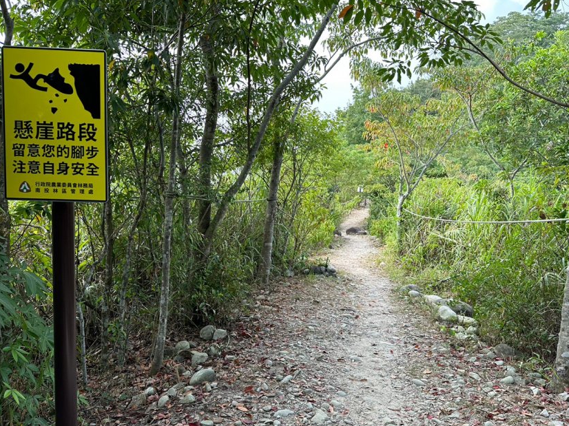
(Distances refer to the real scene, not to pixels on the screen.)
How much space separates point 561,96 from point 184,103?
16.2ft

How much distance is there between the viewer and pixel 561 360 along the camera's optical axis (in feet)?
10.4

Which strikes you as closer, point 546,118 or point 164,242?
point 164,242

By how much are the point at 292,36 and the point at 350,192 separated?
11349mm

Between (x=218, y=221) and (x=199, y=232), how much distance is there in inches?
11.7

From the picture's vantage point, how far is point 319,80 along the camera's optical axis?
17.0 feet

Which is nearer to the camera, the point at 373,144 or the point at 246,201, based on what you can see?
the point at 246,201

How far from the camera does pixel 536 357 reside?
3.62 metres

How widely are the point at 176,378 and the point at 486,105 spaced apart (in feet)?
22.3

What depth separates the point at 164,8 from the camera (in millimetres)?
2694

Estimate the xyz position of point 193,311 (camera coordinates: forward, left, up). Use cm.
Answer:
(426, 94, -102)

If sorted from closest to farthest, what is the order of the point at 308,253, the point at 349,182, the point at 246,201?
the point at 246,201 < the point at 308,253 < the point at 349,182

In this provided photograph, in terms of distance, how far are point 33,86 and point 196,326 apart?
119 inches

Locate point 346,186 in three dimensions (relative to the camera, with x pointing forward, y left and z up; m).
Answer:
(14.93, -2.21, 0.93)

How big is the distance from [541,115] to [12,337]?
21.5ft

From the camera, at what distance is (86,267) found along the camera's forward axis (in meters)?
3.77

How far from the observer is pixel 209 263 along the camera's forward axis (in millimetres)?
4269

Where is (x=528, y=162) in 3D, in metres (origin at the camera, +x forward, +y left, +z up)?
(6.44, -3.75, 0.78)

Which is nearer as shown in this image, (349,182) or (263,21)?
(263,21)

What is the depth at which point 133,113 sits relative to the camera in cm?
316

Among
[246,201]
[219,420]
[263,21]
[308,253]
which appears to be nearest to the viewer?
[219,420]

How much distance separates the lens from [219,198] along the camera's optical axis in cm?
399

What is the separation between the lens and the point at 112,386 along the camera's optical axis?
10.3ft
